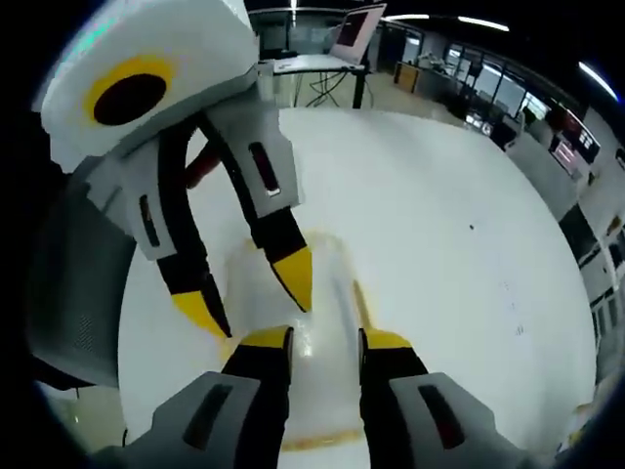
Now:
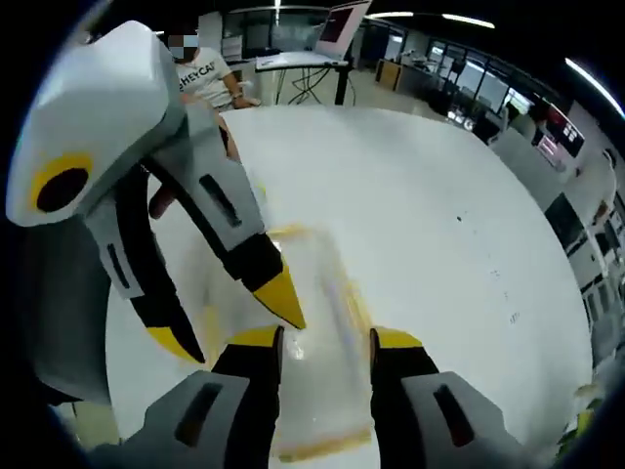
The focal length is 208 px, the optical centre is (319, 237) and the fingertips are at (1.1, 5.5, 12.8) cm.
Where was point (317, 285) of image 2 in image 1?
[328, 287]
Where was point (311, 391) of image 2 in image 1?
[315, 385]
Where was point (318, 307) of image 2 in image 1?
[328, 308]
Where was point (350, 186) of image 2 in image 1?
[365, 191]
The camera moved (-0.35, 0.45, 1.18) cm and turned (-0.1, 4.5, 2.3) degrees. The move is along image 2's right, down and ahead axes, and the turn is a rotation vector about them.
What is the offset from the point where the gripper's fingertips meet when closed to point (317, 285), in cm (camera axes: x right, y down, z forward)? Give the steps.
Same point in image 1: (328, 287)
Lens distortion: small
With the camera's turn undone = (328, 287) rotated by (0.1, -4.5, -2.3) degrees = (314, 287)
Disparity in x = 314 − 317 = -3 px, too small to triangulate
Estimated depth ≈ 22.4 cm
Right of the camera = (x − centre x) × depth / focal length = (317 − 319) × 22.4 / 208 = -0.2 cm
Down from the camera = (y − centre y) × depth / focal length = (285 − 237) × 22.4 / 208 = 5.2 cm
From the fingertips = (right, down, depth) − fingertips = (-0.2, 5.2, 22.4) − (1.1, 5.5, 12.8) = (-1.3, -0.3, 9.6) cm
Would closing now pinch that exact spot? no
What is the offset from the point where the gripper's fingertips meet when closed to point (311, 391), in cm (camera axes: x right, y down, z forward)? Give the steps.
Same point in image 1: (315, 385)
Lens distortion: too large to triangulate
Estimated depth ≈ 15.8 cm
Right of the camera ≈ -0.8 cm
Down from the camera ≈ 14.6 cm
From the fingertips = (right, down, depth) − fingertips = (-0.8, 14.6, 15.8) − (1.1, 5.5, 12.8) = (-1.9, 9.1, 3.0) cm
Would closing now pinch that exact spot? no
